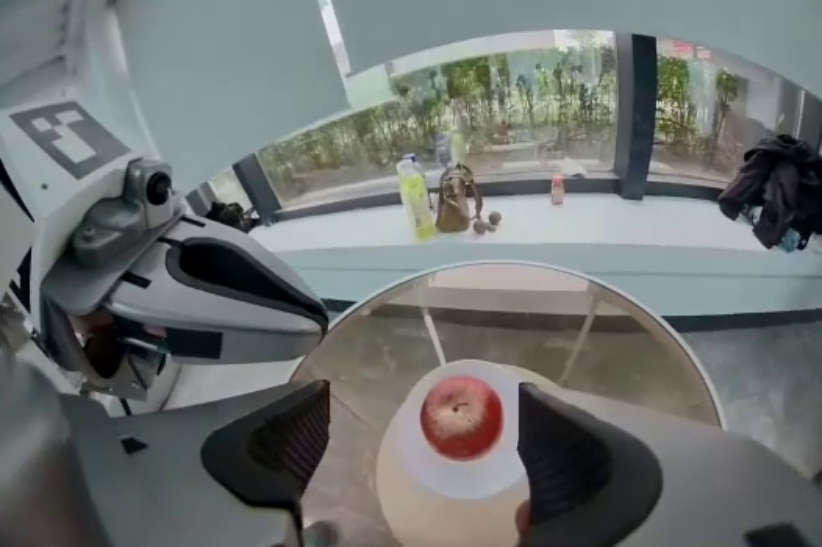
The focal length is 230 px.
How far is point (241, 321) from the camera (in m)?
0.096
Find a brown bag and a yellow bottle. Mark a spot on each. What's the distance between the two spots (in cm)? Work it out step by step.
Brown bag: pixel (460, 202), depth ≈ 64.5 cm
Yellow bottle: pixel (416, 202), depth ≈ 66.8 cm
Gap across the image ≈ 12.3 cm
Depth gap = 66.8 - 64.5 = 2.3 cm
Straight-line distance = √(gap across the image² + depth gap²) = √(12.3² + 2.3²) = 12.5 cm
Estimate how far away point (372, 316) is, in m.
0.444
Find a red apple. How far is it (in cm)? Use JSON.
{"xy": [463, 418], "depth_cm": 19.8}
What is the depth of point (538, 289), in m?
0.415
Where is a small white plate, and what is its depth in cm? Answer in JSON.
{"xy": [457, 472], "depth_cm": 19.7}
